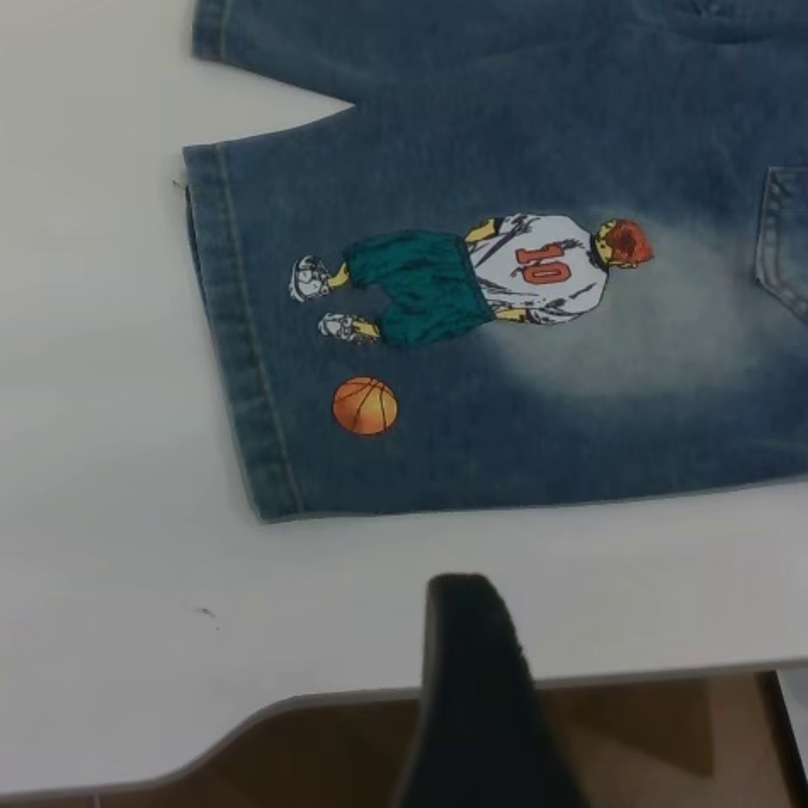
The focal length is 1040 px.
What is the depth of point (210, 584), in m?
0.403
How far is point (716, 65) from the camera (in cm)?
52.1
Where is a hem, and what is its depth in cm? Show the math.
Location: (213, 220)
Edges: (213, 338), (254, 328)
Apparent size = √((254 − 213)² + (338 − 328)²) = 42 px
True size ≈ 1.9 cm
Depth = focal length × true size / apparent size = 1040 × 1.9 / 42 = 47.0 cm
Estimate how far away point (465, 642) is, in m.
0.109
